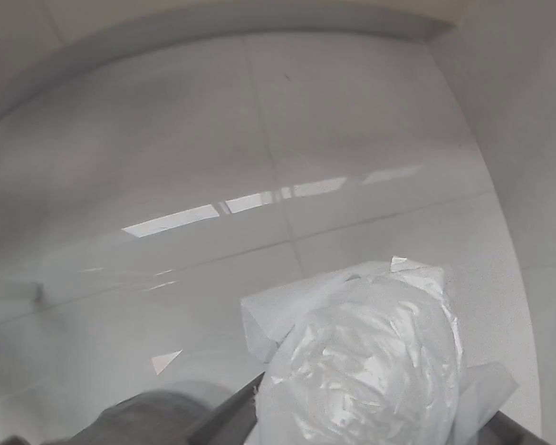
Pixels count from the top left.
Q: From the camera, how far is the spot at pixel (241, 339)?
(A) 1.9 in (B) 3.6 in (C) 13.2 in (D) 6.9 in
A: C
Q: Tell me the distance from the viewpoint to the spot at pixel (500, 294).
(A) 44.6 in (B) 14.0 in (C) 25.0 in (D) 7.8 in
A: B
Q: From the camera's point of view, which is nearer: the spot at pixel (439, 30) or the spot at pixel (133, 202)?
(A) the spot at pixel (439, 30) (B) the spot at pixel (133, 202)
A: B
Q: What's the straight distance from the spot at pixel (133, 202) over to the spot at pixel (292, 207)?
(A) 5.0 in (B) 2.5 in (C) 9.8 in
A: C
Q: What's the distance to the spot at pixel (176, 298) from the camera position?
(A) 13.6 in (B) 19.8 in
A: A
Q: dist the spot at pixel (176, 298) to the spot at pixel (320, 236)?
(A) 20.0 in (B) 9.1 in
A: B
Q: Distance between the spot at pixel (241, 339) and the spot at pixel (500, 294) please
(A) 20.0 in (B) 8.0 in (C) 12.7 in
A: A
